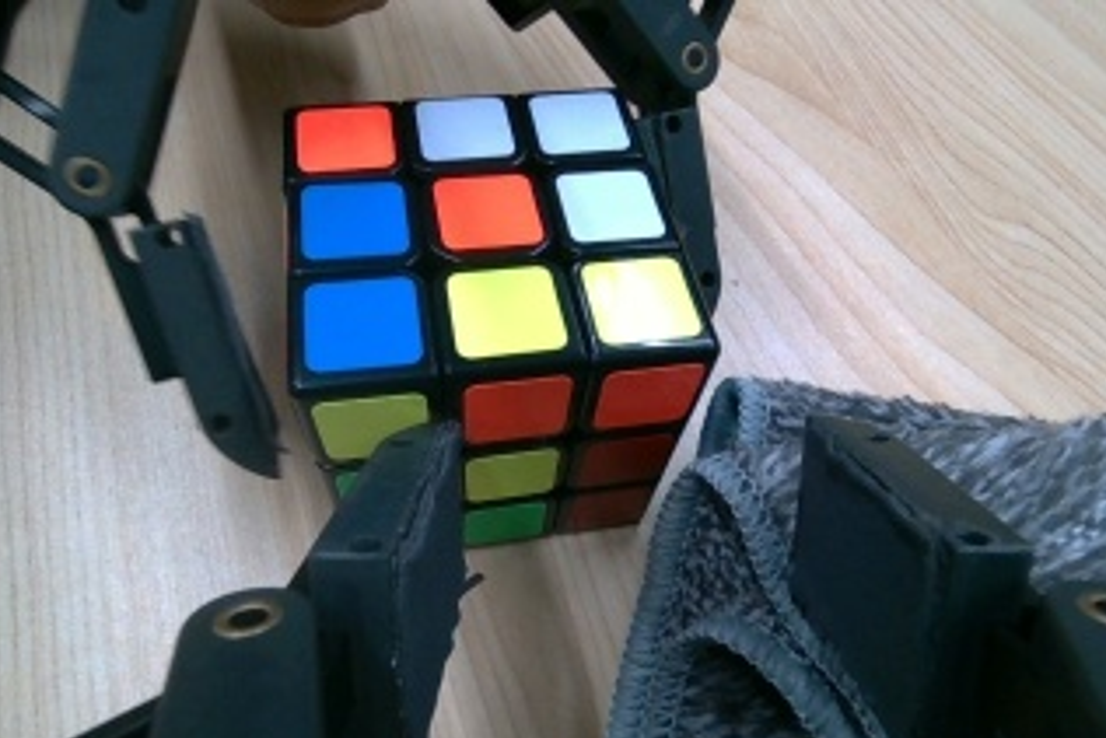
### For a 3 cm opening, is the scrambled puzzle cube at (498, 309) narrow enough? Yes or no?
No.

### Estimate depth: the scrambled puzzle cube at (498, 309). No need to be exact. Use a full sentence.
The distance between the lens and the scrambled puzzle cube at (498, 309) is 9 cm.

